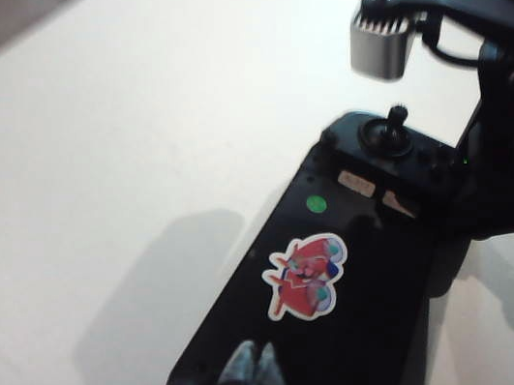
1. How far is the red-white sticker at [306, 277] displaced sideways from the gripper fingers? Use centimeters. Roughly is fine. Use signs: + is right.
1
2. What distance along the pointing axis separates the jaws from the red-white sticker at [306, 277]? Use centimeters. Roughly is fine.
8
